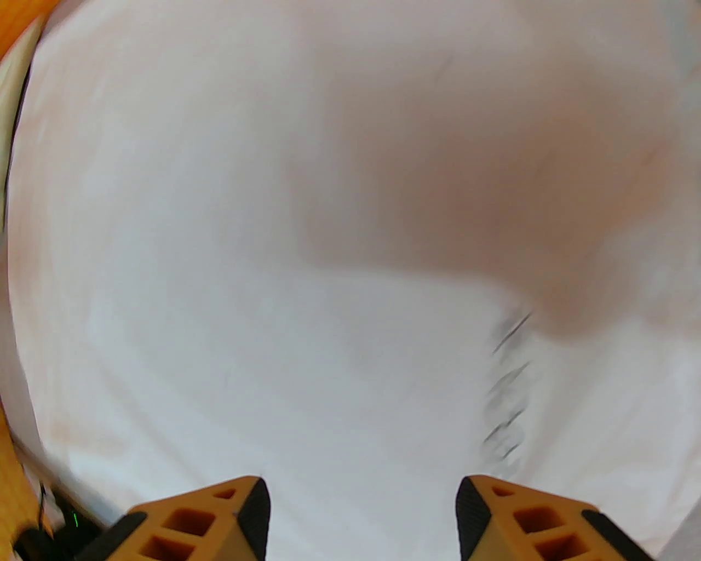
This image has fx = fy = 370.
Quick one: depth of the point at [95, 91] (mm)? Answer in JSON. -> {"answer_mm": 193}
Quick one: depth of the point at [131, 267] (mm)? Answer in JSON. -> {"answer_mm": 199}
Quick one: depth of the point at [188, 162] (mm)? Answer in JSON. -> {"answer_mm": 177}
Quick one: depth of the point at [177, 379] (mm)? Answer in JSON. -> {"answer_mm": 201}
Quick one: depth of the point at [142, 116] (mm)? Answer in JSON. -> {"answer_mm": 182}
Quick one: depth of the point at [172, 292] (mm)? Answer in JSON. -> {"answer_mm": 192}
